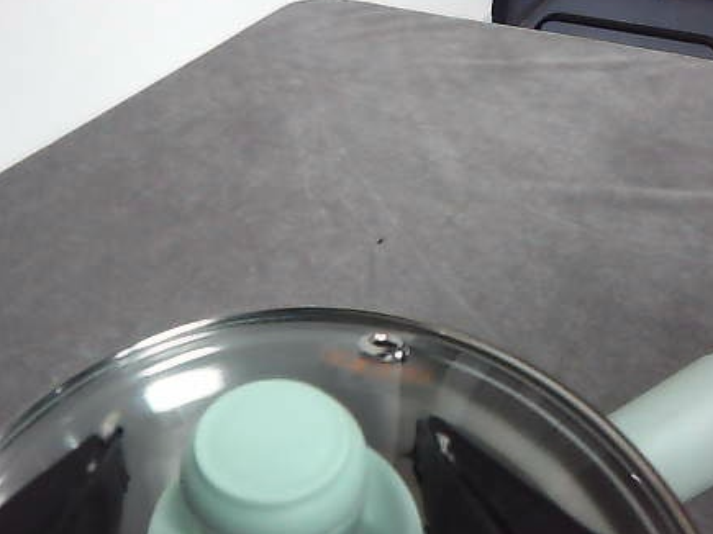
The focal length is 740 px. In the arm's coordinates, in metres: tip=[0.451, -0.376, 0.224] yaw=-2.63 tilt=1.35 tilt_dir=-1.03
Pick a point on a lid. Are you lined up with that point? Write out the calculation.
Lid: at (395, 371)
Spot straight below the gripper: (277, 445)
Error right in the picture: about 0.028 m
Error up in the picture: about 0.061 m
Picture right, in the arm's axes = (cos(yaw), sin(yaw)) = (cos(-2.63), sin(-2.63)) = (-0.872, -0.490)
Picture up, in the arm's axes = (-sin(yaw), cos(yaw)) = (0.490, -0.872)
Move = error right * picture right + error up * picture up = 0.028 * (-0.872, -0.490) + 0.061 * (0.490, -0.872) = (0.005, -0.067) m
New position = tip + move = (0.451, -0.376) + (0.005, -0.067) = (0.456, -0.443) m
Distance to move = sqrt(0.005^2 + (-0.067)^2) = 0.067 m
Lined up (within 0.02 m)? 0.067 >= 0.02, so no
